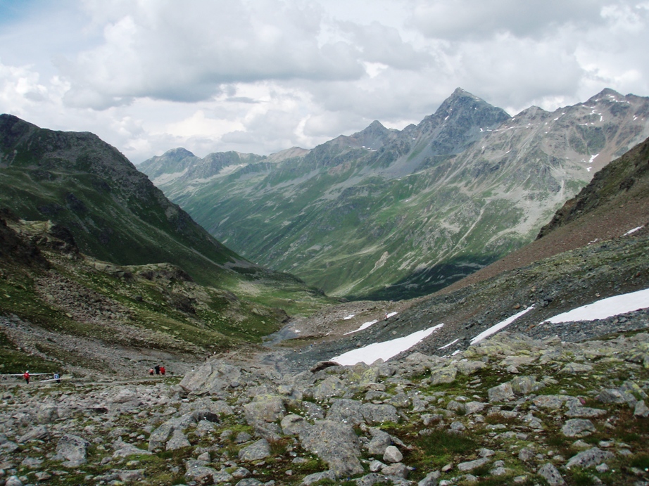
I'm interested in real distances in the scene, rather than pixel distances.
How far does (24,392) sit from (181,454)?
51.9ft

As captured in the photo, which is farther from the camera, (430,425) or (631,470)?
(430,425)

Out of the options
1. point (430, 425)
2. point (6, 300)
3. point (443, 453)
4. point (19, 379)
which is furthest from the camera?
point (6, 300)

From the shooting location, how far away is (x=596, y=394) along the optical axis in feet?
48.6

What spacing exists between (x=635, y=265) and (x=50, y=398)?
44343mm

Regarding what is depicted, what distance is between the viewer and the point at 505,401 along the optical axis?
16141mm

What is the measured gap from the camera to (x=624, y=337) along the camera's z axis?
2311 centimetres

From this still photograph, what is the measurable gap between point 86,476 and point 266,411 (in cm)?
702

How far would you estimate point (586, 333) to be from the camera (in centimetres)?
2759

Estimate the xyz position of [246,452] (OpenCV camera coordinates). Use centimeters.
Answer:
(-265, 709, 1430)

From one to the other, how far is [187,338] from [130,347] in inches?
557

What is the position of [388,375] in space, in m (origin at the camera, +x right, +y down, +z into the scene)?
(3.48, 7.18, 22.84)

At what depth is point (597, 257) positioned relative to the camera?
47.2 metres

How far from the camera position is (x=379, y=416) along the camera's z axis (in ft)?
55.0

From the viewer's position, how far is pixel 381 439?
14.2 meters

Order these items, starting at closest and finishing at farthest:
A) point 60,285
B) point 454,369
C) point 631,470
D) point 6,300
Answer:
point 631,470 < point 454,369 < point 6,300 < point 60,285

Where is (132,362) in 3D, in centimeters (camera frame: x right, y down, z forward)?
(-2077, 1296, 4581)

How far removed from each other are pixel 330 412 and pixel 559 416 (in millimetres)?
8447

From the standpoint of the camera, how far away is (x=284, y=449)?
577 inches

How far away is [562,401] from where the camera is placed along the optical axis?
14727 millimetres

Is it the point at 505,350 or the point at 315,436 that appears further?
the point at 505,350

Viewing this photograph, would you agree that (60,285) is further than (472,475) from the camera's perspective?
Yes

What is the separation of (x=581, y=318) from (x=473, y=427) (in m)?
21.5
